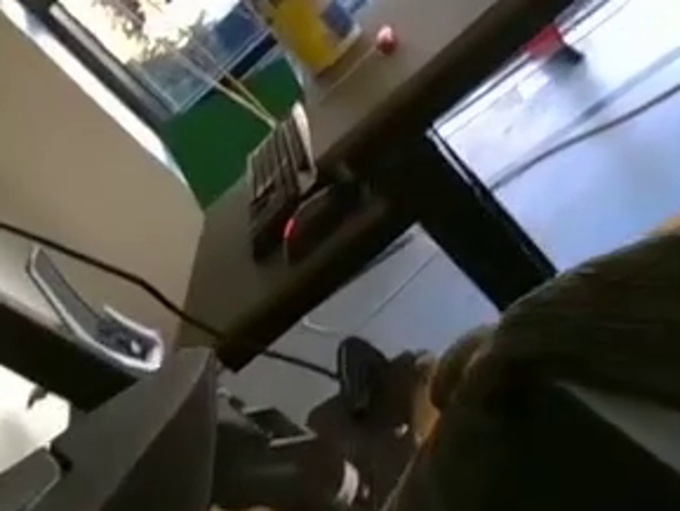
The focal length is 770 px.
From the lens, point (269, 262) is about 1.042 m away.
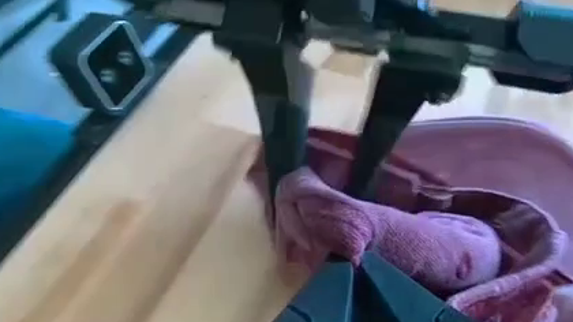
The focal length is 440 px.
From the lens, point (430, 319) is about 0.067 m away.
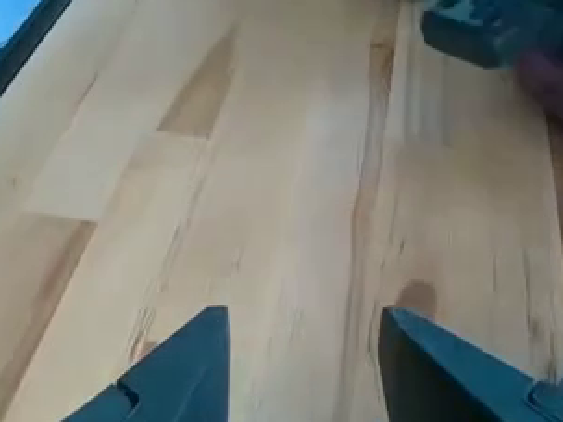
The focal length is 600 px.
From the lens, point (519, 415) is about 0.067 m away.
